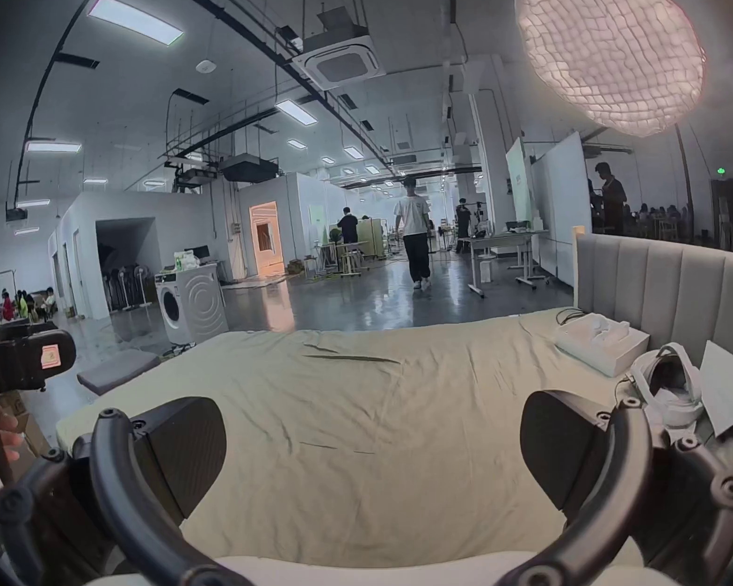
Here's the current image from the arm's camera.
**Question:** What distance separates pixel [531, 228] from the camera?
A) 3.25 m
B) 31.63 m
C) 14.82 m
D) 6.94 m
**Answer:** A

**Question:** Out of pixel [328, 503] and pixel [275, 245], which is closer in?
A) pixel [328, 503]
B) pixel [275, 245]
**Answer:** A

**Question:** Which is farther away in this picture, pixel [260, 68] or pixel [289, 221]?
A) pixel [260, 68]
B) pixel [289, 221]
**Answer:** B

**Question:** What depth does the camera see pixel [316, 77] at?
A) 5.77 m
B) 1.40 m
C) 2.84 m
D) 0.69 m
**Answer:** C

**Question:** What is the depth value of pixel [558, 215]?
A) 2.78 m
B) 5.85 m
**Answer:** A

